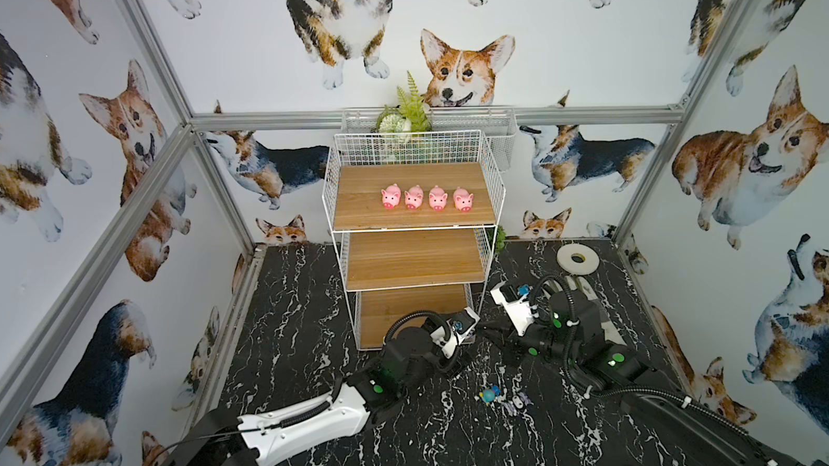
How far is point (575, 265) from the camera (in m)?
1.18
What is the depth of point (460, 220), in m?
0.70
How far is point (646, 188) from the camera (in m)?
1.10
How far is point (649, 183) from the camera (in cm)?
108.7
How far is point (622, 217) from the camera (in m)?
1.21
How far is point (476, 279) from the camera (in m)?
0.83
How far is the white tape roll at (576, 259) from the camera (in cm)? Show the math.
Edges: (555, 259), (597, 259)
Real size ≈ 12.7 cm
Size in the image = 597 − 555 = 42 px
Focal length ≈ 390 px
Distance = focal length × real size / size in the image = 390 × 12.7 / 42 = 117.9 cm
